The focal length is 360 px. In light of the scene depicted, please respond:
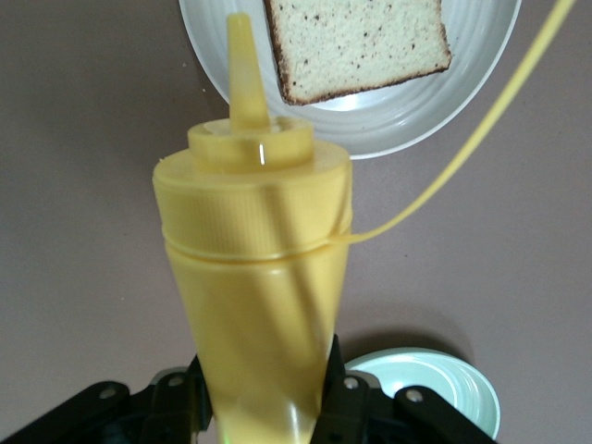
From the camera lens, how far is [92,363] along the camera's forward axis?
298 mm

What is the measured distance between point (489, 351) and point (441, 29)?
285 millimetres

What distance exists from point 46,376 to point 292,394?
0.944 ft

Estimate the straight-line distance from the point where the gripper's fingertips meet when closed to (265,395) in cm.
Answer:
5.2

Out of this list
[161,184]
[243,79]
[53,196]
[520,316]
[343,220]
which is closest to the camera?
[161,184]

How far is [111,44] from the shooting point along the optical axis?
0.220 meters

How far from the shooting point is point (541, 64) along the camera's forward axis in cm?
25.1

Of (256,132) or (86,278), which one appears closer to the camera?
(256,132)

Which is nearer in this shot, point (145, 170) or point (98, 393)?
point (98, 393)

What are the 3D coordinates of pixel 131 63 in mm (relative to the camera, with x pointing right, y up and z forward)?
(-105, 101, 225)

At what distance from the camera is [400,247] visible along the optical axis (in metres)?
0.289

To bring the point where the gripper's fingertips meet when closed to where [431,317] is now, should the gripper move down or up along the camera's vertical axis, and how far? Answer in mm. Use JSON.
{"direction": "down", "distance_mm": 24}

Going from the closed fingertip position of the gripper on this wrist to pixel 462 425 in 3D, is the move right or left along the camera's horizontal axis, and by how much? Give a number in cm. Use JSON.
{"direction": "right", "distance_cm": 5.5}

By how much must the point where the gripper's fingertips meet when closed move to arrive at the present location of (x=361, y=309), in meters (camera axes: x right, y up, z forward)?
(0.064, -0.013, 0.141)

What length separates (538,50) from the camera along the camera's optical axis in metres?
0.247

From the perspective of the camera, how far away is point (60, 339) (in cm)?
28.7

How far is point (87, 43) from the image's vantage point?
0.717 feet

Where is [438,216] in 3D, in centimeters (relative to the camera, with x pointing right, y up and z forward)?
(11.2, 0.5, 28.3)

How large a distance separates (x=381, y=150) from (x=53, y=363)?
0.312 meters

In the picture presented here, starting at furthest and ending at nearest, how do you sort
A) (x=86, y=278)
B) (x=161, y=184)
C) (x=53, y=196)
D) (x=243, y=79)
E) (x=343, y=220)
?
1. (x=86, y=278)
2. (x=53, y=196)
3. (x=243, y=79)
4. (x=343, y=220)
5. (x=161, y=184)

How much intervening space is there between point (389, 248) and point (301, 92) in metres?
0.140

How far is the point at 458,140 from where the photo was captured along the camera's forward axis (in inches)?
10.38

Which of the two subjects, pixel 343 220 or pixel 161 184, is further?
pixel 343 220

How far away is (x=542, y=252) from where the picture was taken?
30.5 centimetres

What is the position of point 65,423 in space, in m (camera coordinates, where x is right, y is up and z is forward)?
(-0.063, -0.054, 0.096)

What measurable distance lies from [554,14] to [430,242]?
0.581 ft

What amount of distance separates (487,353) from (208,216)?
13.65 inches
